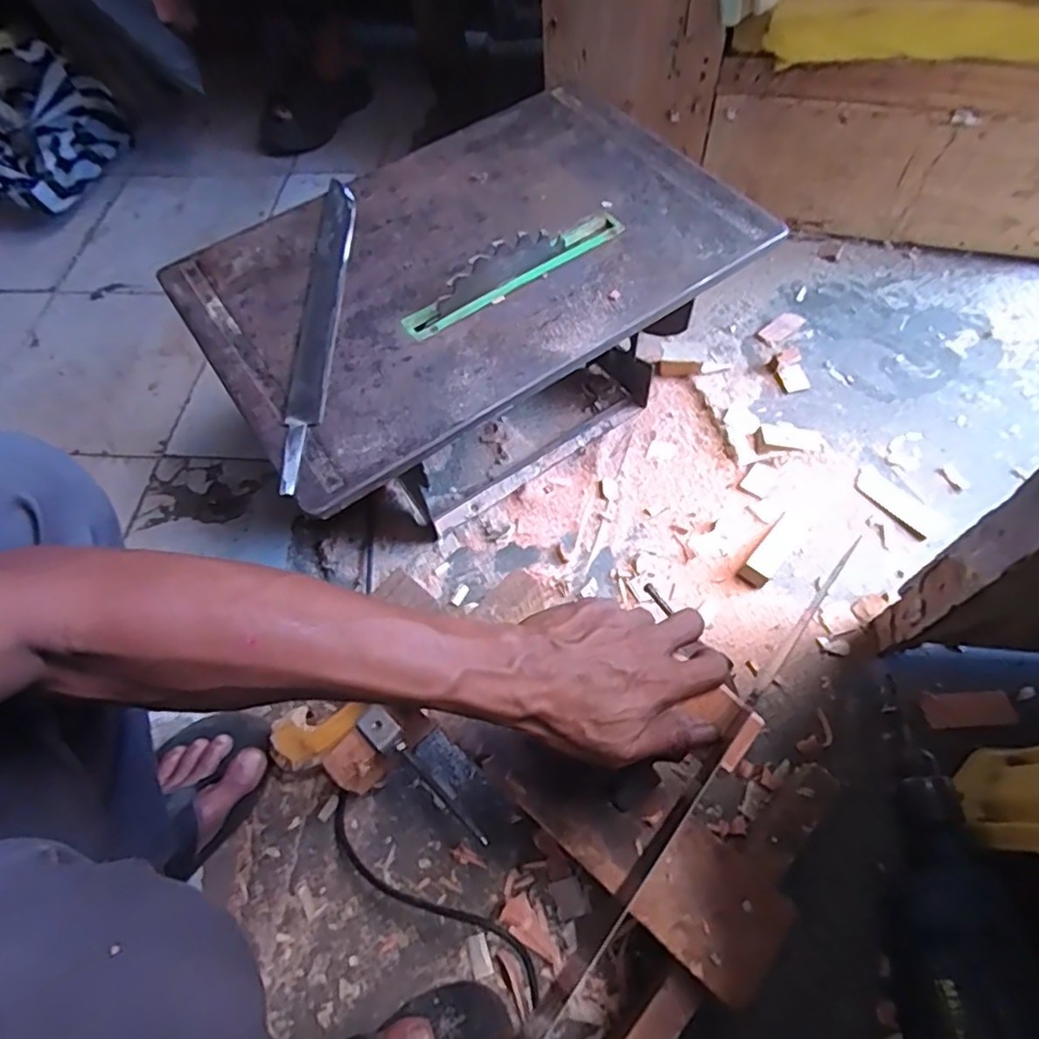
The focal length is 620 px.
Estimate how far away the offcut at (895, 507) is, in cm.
69.2
